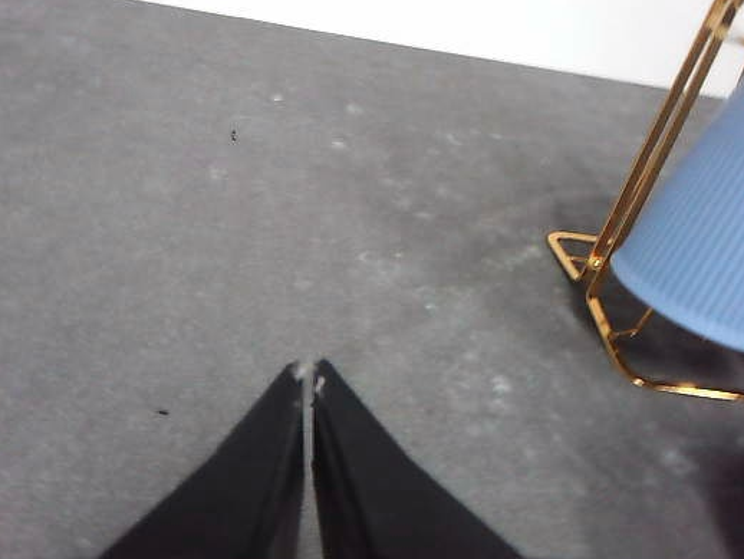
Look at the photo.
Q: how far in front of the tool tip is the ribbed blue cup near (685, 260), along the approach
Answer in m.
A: about 0.157 m
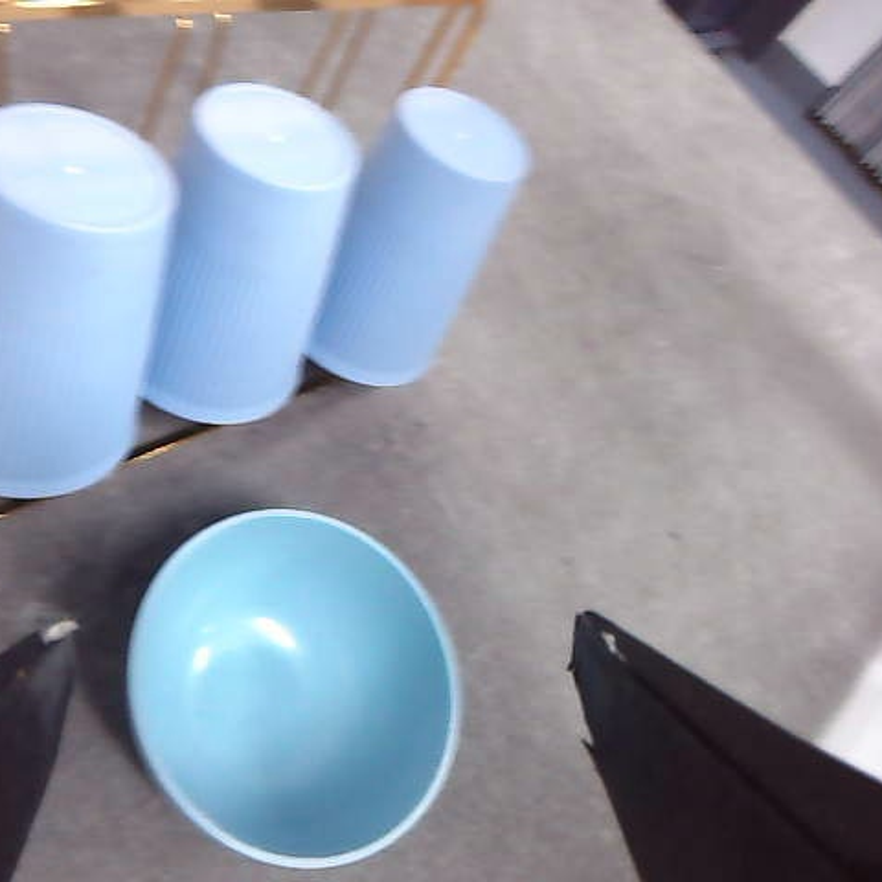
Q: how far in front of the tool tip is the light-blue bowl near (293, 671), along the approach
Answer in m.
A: about 0.175 m
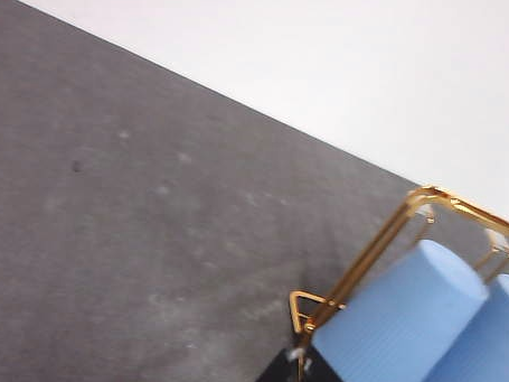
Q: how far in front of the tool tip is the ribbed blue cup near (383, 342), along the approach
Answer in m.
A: about 0.188 m
